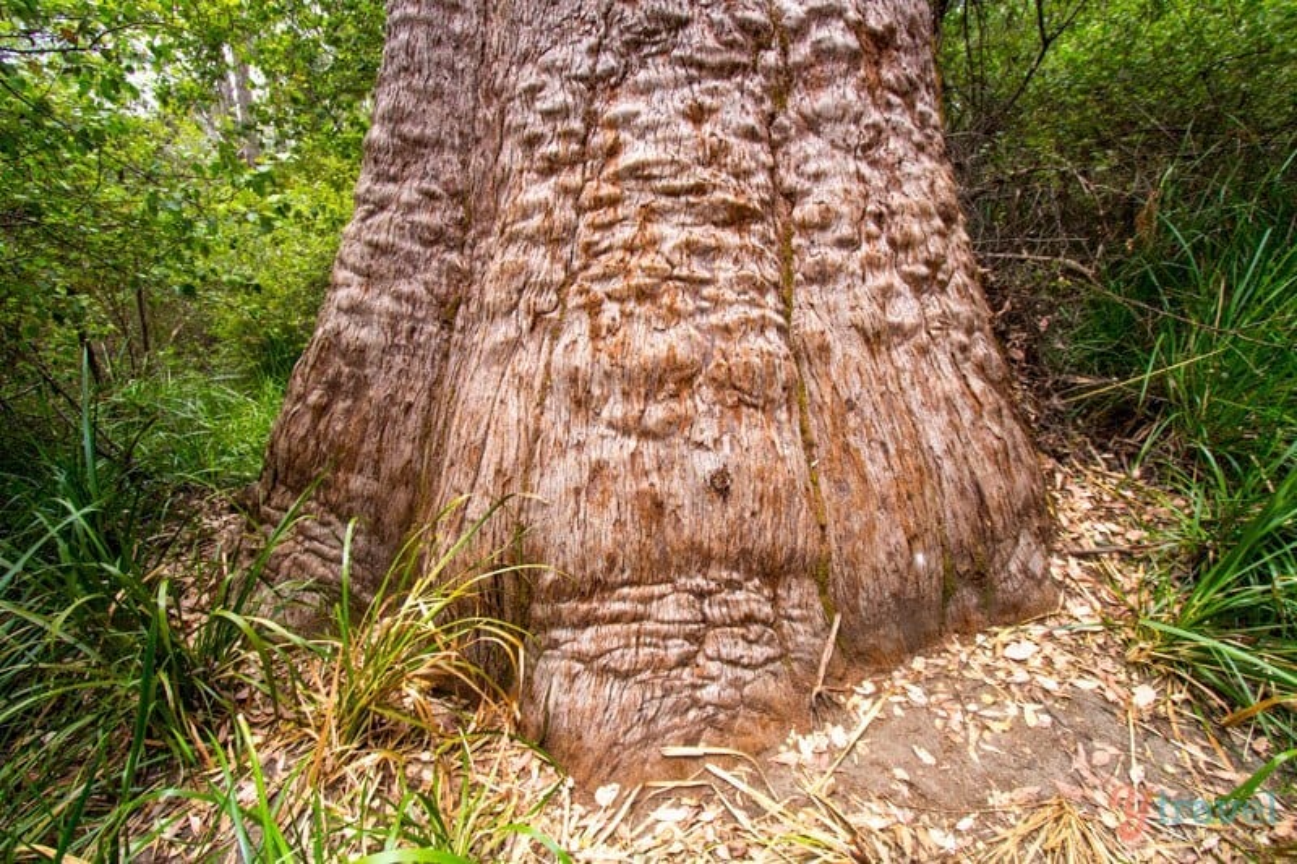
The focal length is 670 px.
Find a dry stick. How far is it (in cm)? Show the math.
Position in the image: (1117, 550)
Edges: (1064, 553), (1174, 545)
Span in the image = √((1174 − 1064)² + (553 − 545)²) = 110 px
Physical span ≈ 38.0 cm
Distance from the camera = focal length × physical span / span in the image = 670 × 38.0 / 110 = 231.5 cm
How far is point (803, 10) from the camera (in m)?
2.03
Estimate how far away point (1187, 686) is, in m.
1.93
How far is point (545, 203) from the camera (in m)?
2.02
